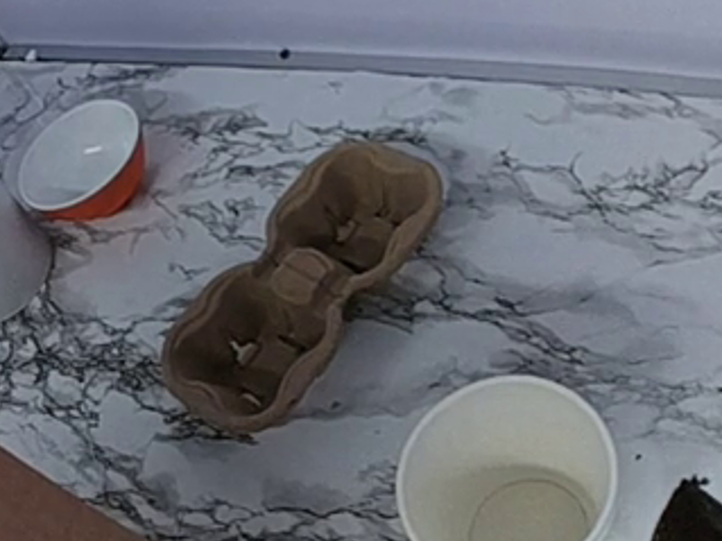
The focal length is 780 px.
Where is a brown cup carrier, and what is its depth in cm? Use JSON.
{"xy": [259, 333], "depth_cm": 50.6}
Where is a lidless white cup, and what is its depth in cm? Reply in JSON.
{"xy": [505, 467], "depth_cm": 35.8}
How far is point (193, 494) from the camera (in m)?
0.452
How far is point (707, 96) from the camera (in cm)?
52.3
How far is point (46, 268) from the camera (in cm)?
62.0
